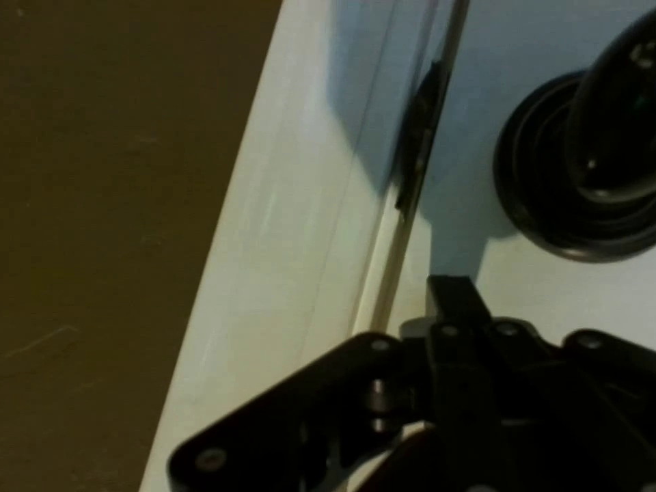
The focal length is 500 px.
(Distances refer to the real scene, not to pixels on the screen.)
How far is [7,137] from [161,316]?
110 millimetres

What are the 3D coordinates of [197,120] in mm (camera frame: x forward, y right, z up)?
(233, -59, 57)

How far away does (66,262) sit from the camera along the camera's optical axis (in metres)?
0.231

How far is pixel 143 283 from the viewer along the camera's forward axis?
0.746 ft

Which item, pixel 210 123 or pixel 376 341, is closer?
pixel 376 341

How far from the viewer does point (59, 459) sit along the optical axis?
0.226m

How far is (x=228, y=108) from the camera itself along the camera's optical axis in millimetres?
232

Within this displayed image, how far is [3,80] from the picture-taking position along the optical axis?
0.245 meters

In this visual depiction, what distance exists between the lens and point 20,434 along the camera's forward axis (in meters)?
0.227

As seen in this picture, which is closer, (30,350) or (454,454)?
(454,454)

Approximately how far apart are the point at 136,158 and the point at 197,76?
47mm

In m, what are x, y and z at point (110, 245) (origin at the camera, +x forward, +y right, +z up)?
(0.230, -0.096, 0.000)

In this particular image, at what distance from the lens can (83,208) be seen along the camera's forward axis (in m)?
0.233

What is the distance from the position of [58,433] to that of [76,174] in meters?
0.114

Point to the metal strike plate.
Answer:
(419, 136)

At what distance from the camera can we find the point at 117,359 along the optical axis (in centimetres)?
22.7

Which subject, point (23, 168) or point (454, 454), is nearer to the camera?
point (454, 454)

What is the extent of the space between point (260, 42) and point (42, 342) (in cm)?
16.5
